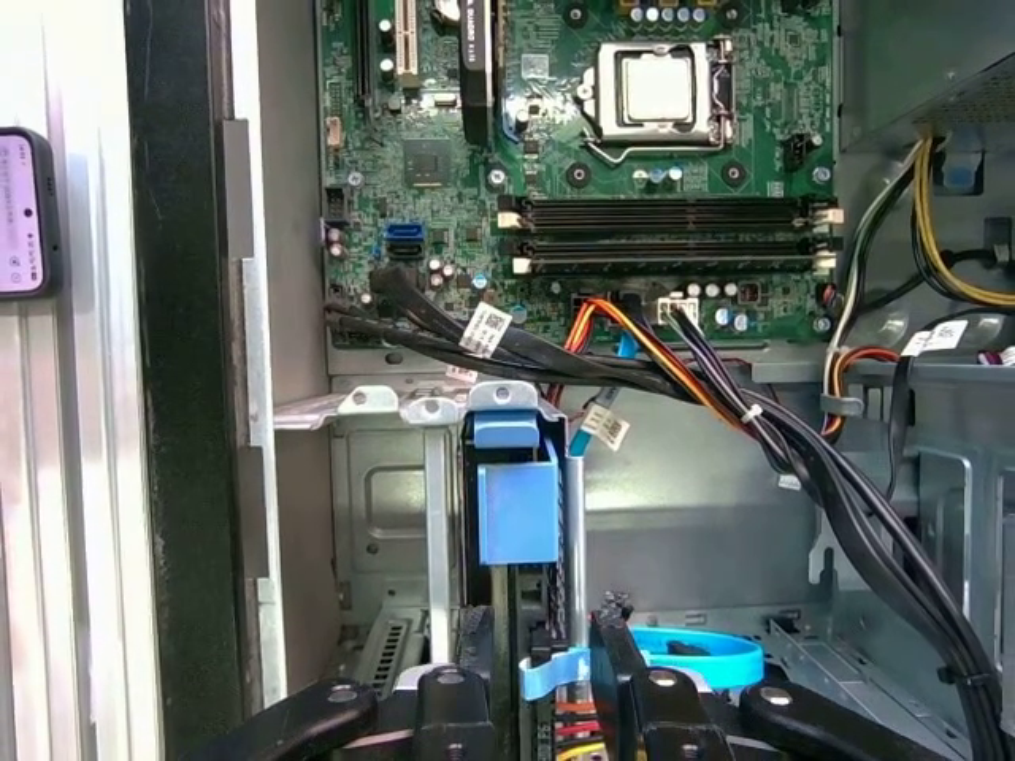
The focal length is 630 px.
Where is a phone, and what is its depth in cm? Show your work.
Pixel: (29, 217)
Edge pixels: (30, 130), (30, 297)
Apparent size = 297 - 130 = 167 px
Physical size ~ 7.7 cm
Depth = focal length * physical size / apparent size = 630 * 7.7 / 167 = 29.0 cm
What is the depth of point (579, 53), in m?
0.294
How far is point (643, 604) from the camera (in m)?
0.326
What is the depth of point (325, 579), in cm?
28.6
